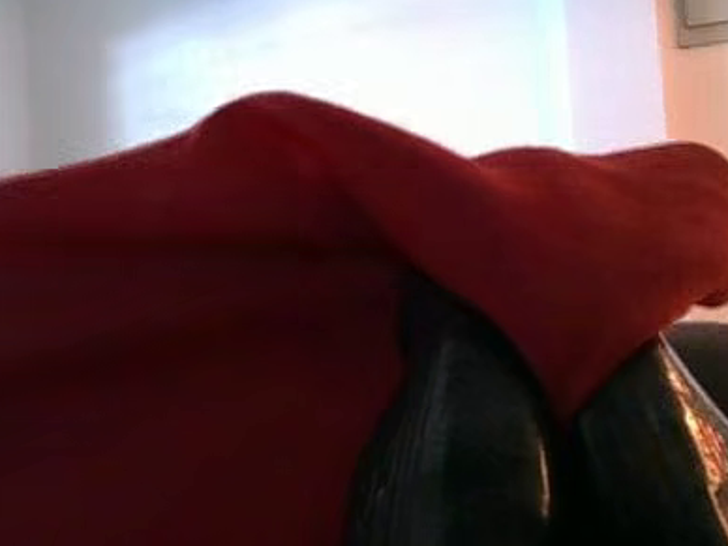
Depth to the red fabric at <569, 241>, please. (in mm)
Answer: 68 millimeters.
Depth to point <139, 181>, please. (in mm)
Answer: 101 millimeters.
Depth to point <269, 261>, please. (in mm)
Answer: 98 millimeters.
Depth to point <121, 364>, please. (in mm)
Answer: 103 millimeters.
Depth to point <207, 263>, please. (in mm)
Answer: 99 millimeters.
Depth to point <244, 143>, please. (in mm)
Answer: 95 millimeters.
